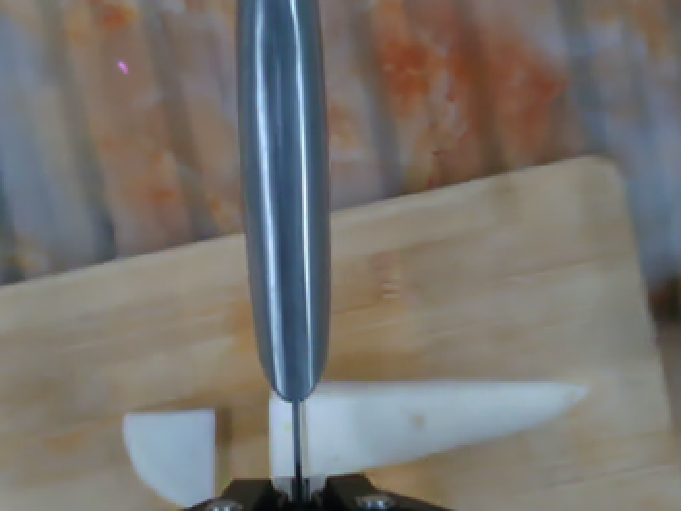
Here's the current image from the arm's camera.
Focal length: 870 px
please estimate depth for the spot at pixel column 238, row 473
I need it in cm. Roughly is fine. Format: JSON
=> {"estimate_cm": 35}
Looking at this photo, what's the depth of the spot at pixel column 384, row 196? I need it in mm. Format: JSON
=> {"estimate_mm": 361}
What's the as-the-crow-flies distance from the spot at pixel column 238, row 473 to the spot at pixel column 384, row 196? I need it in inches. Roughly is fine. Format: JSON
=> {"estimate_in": 5}
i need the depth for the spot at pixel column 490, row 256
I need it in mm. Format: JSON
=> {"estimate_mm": 342}
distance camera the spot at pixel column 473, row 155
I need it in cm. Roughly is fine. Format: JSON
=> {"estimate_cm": 36}
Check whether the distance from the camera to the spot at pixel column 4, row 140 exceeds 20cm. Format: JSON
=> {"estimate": true}
